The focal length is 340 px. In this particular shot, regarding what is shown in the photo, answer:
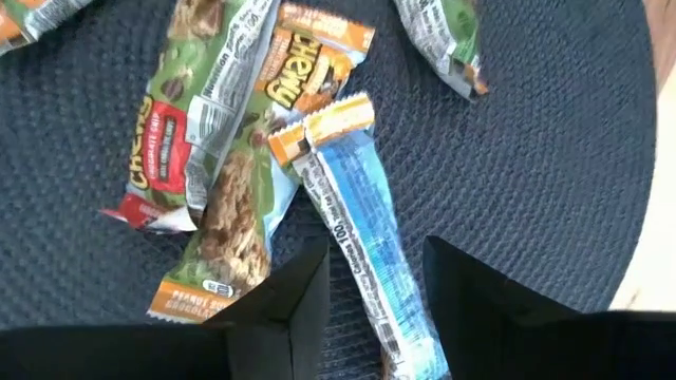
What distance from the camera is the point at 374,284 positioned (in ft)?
0.420

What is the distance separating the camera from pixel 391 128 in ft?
0.532

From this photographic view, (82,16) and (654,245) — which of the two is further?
(654,245)

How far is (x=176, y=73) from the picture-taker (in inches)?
4.97

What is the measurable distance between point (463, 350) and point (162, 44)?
155 mm

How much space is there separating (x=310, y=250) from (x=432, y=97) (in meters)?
0.110

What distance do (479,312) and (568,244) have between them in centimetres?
14.4

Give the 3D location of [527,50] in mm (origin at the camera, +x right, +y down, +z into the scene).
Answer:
(97, -74, 179)

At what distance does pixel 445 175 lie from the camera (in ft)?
0.546

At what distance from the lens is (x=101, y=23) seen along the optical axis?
138mm

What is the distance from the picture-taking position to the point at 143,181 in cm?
12.6

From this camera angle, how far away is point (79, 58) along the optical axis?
13.6 cm

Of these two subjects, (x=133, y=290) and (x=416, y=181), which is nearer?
(x=133, y=290)

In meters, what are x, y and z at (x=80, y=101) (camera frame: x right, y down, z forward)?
(-0.104, -0.036, 0.135)

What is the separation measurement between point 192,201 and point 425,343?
0.105 m

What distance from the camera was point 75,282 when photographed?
13.3 centimetres

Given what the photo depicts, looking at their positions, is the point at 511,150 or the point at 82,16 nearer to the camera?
the point at 82,16

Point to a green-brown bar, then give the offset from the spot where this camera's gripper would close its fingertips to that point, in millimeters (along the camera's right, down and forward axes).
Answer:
[206,137], offset (-63, -39, 23)
